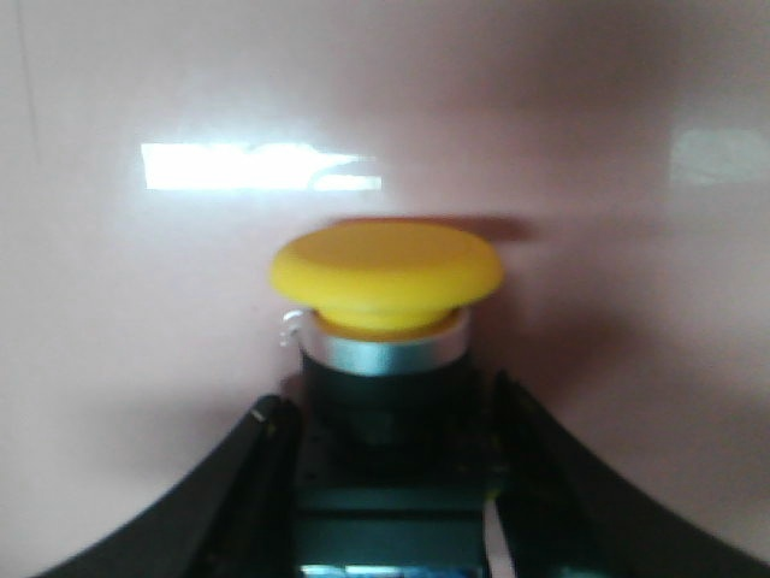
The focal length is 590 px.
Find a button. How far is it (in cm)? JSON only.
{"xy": [385, 300], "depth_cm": 9.1}
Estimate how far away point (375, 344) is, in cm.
9.5
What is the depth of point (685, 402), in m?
0.126
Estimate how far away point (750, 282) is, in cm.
11.9
